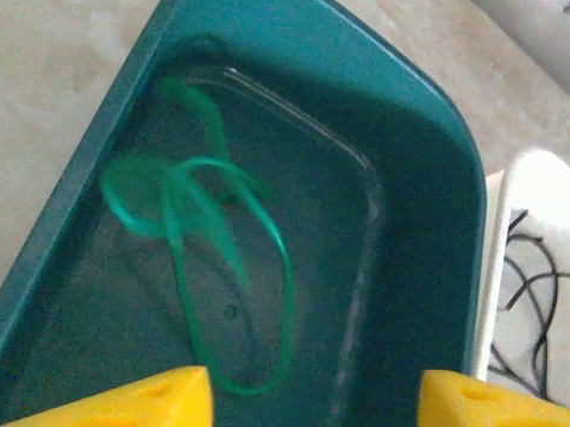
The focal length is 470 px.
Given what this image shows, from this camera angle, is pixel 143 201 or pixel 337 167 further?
pixel 337 167

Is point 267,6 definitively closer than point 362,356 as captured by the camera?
Yes

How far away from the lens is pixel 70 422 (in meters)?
0.07

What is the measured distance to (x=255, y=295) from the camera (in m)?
0.21

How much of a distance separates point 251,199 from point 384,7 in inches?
7.25

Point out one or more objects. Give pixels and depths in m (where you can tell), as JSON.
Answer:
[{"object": "looped green cable", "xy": [179, 256]}, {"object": "teal bin", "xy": [420, 242], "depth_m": 0.235}]

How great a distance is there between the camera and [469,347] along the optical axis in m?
0.19

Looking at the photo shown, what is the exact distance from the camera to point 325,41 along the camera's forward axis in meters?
0.21

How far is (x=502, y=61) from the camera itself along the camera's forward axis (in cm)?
38.8

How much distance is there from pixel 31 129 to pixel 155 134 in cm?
4.6

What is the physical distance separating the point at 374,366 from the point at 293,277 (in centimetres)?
5.8

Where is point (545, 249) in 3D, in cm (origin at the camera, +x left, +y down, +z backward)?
(-19.2, 2.6, -33.2)

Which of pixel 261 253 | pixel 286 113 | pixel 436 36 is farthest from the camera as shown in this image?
pixel 436 36

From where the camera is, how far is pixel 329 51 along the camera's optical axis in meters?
0.21

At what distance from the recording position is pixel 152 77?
200 millimetres

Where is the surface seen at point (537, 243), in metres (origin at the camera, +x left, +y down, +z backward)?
(-0.184, 0.022, -0.329)

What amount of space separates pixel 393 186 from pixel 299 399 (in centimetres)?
12.2

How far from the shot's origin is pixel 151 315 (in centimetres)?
18.9
